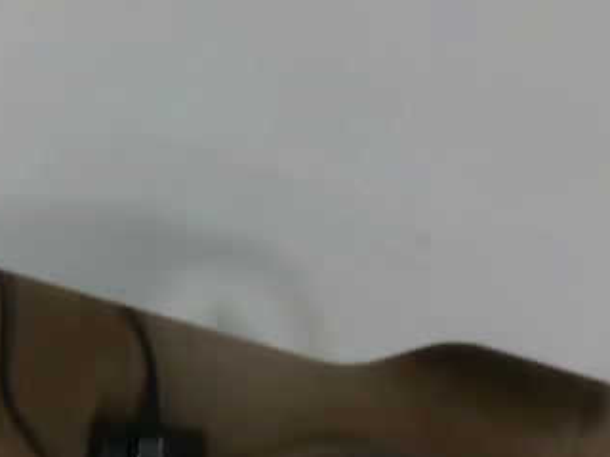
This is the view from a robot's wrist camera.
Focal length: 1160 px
the spot at x=6, y=353 vs the spot at x=441, y=88 nearer camera:
The spot at x=441, y=88
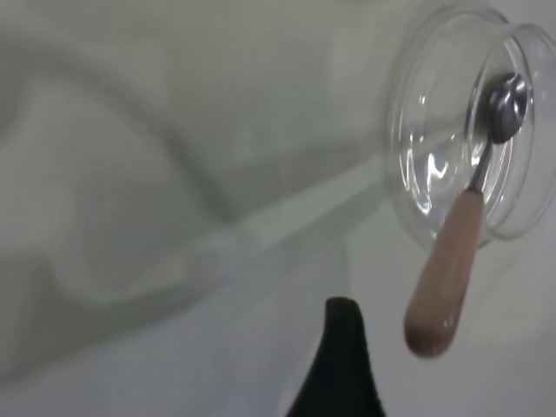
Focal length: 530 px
the spot at x=502, y=102 vs the spot at x=129, y=49 nearer camera:
The spot at x=129, y=49
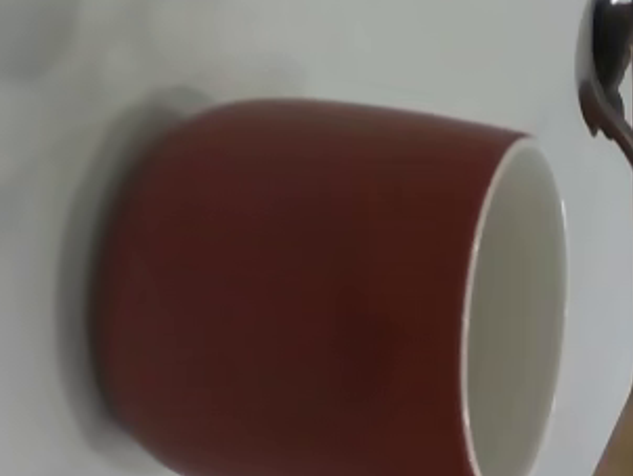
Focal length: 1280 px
the spot at x=418, y=233 vs the spot at x=204, y=49 nearer camera:
The spot at x=418, y=233
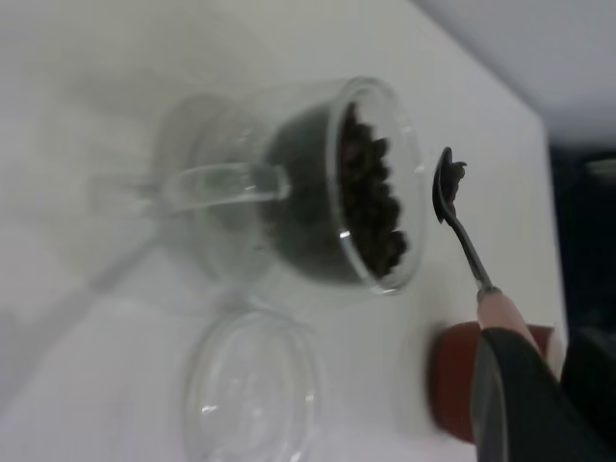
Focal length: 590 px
the spot at x=511, y=91 vs the spot at x=95, y=332 nearer camera:
The spot at x=95, y=332
